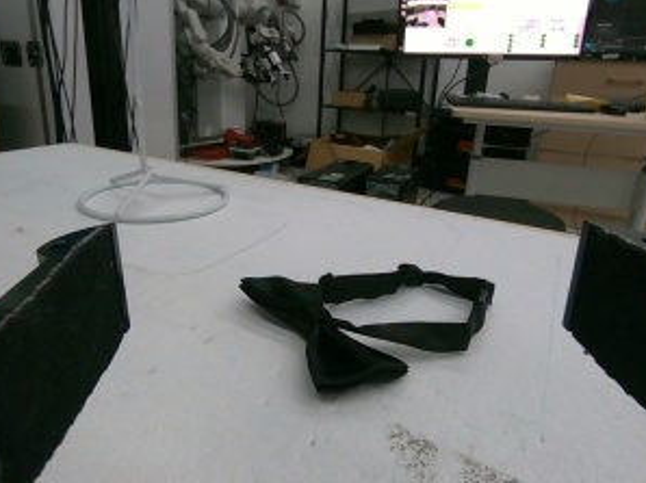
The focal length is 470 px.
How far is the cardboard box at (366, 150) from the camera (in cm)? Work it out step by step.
Real size ≈ 63.5 cm
Edge pixels: (309, 156), (415, 146)
Apparent size = √((415 - 309)² + (156 - 146)²) = 106 px
Depth = focal length · real size / apparent size = 470 · 63.5 / 106 = 281.6 cm
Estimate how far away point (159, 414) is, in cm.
18.4
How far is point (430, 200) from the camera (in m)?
2.724
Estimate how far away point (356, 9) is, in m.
3.177
